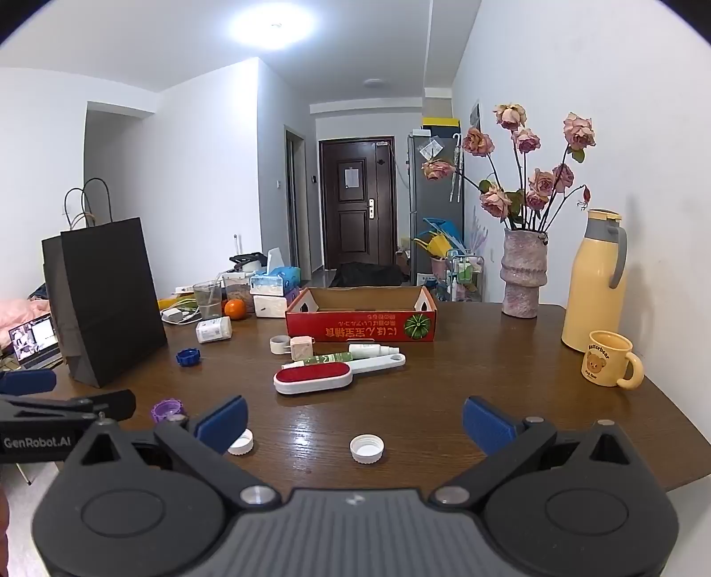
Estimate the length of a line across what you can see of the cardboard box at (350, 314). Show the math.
Actual size ≈ 32.4 cm
Endpoints: (285, 315), (436, 314)
Size in the image = √((436 - 285)² + (315 - 314)²) = 151 px
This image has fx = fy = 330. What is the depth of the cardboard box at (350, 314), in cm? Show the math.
Depth = focal length · actual size / size in the image = 330 · 32.4 / 151 = 70.8 cm
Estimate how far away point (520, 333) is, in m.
0.74
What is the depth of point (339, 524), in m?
0.05
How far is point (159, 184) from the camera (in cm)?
299.3
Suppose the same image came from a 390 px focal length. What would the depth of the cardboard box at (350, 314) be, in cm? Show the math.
Depth = focal length · actual size / size in the image = 390 · 32.4 / 151 = 83.7 cm
